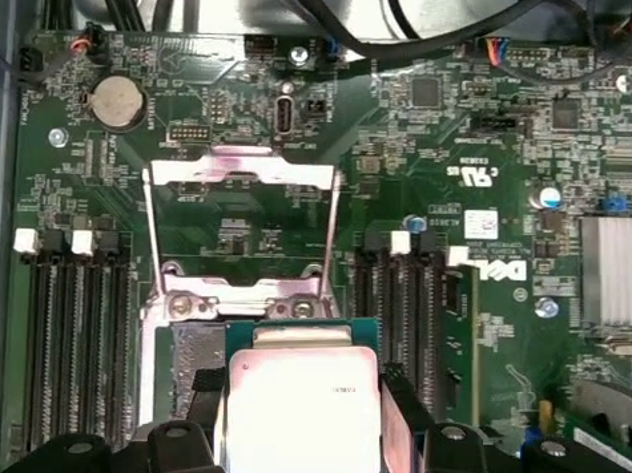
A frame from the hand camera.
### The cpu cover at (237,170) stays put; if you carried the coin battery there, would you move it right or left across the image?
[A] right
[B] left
A

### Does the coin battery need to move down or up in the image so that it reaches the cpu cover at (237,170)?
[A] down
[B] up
A

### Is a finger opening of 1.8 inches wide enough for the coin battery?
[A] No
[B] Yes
B

